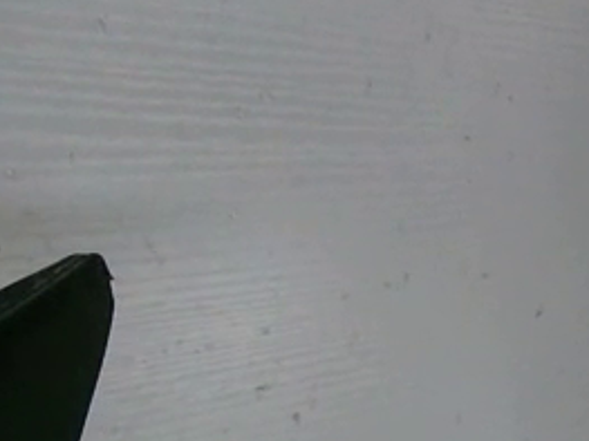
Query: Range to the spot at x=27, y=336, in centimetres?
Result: around 12.7 centimetres
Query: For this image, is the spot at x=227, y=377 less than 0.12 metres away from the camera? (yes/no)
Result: no
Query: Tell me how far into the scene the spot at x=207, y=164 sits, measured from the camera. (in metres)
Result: around 0.248 metres
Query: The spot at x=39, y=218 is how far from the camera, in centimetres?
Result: around 23.1 centimetres
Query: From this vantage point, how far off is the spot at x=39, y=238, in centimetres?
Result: around 23.3 centimetres
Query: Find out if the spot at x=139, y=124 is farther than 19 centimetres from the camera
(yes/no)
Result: yes
